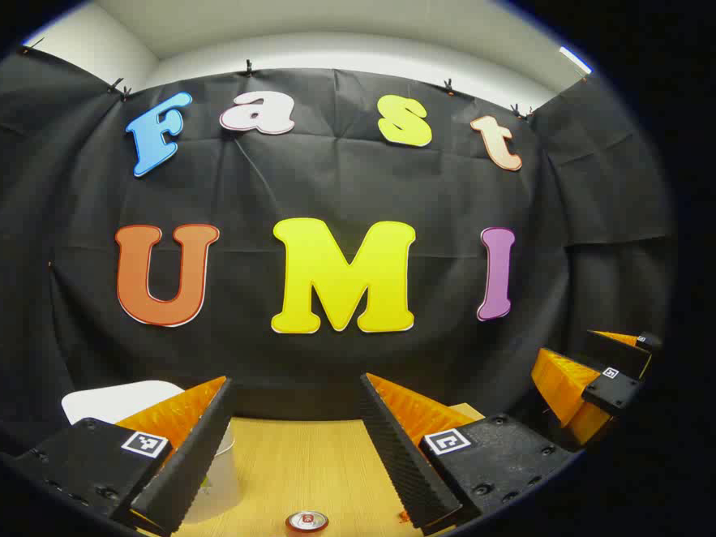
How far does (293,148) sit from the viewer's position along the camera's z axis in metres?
0.60

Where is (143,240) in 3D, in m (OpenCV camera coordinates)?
(-0.531, -0.086, 0.486)

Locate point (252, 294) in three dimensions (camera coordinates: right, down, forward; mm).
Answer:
(-234, 68, 543)

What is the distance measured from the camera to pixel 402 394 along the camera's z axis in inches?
4.63

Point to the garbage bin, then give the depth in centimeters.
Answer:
(123, 400), 20.8 centimeters

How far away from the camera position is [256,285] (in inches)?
21.53

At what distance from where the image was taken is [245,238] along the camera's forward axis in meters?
0.55

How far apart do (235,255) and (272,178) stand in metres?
0.24

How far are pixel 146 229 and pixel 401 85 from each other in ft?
3.31

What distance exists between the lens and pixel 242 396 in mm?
526

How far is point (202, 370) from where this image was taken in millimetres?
499

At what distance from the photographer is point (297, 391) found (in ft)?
1.83

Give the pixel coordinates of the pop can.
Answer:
(306, 521)

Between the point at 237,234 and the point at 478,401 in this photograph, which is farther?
the point at 478,401

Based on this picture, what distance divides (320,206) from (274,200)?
11.2 cm

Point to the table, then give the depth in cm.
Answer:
(302,469), 38.9 cm

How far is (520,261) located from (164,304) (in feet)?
3.26

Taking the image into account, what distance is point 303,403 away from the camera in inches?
22.41

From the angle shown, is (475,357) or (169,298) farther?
(475,357)
